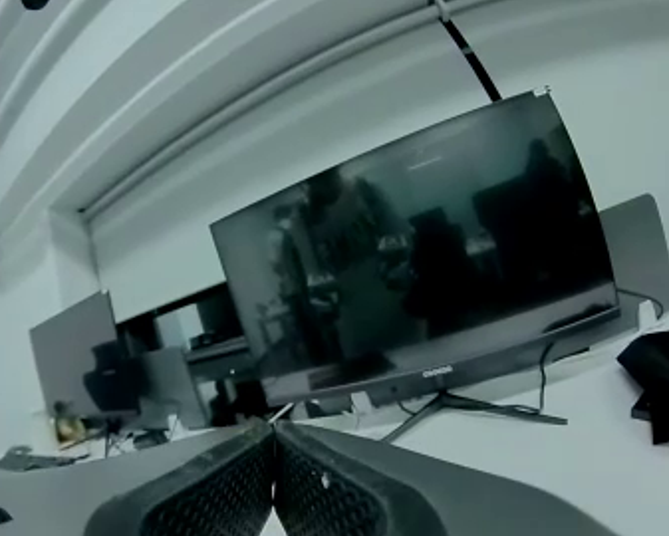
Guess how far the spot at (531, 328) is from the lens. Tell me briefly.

Approximately 414 millimetres.

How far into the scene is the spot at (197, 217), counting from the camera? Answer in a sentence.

Its depth is about 1009 millimetres.

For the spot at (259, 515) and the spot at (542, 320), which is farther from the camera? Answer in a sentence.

That's the spot at (542, 320).

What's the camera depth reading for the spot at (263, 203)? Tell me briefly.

Maybe 493 millimetres.

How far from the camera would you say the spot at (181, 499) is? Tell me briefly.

Approximately 55 millimetres.

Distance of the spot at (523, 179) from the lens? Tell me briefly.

Close to 408 millimetres.

